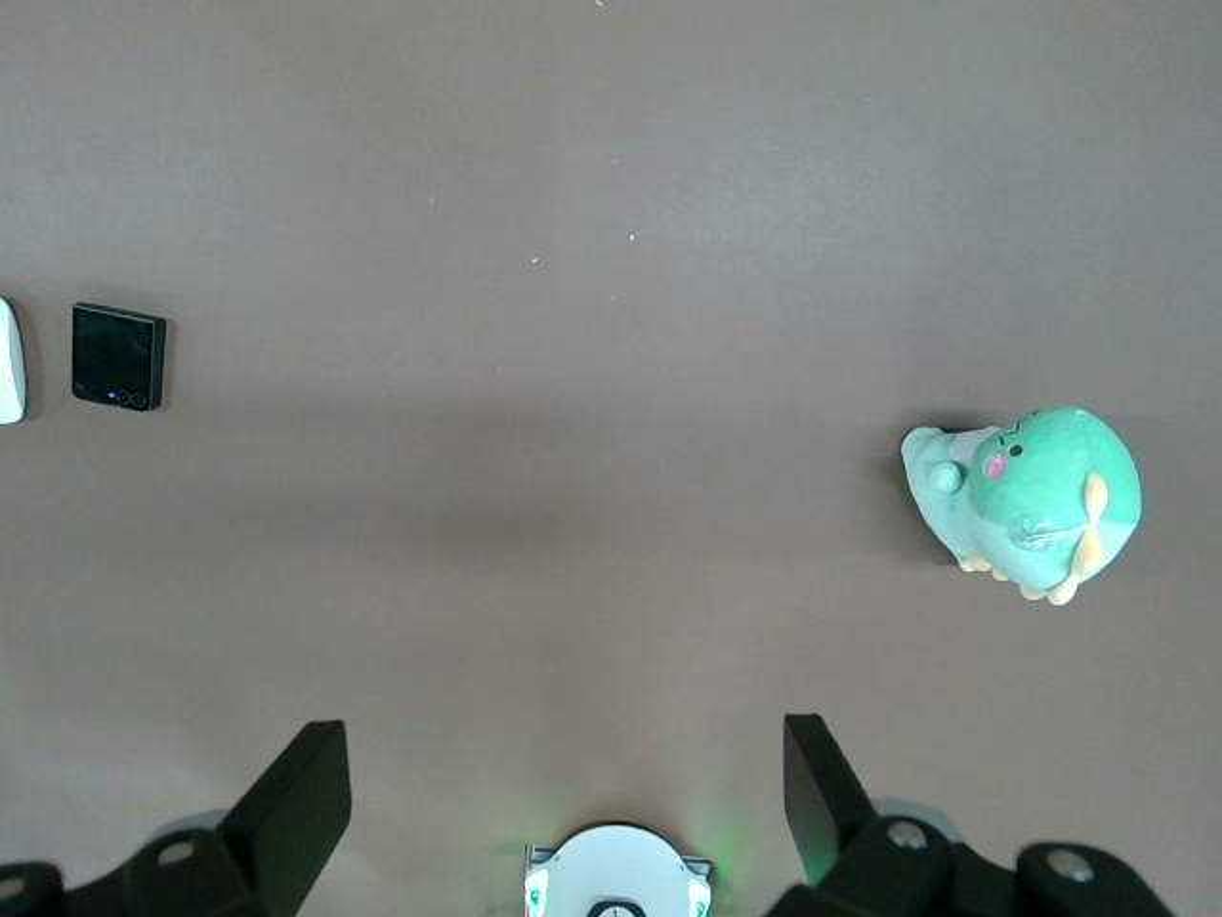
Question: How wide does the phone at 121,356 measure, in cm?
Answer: 7.9 cm.

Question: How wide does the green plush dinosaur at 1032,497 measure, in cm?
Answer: 16.4 cm.

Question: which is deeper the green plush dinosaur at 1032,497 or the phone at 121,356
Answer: The phone.

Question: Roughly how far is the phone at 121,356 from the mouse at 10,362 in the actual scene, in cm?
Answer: 9.7 cm.

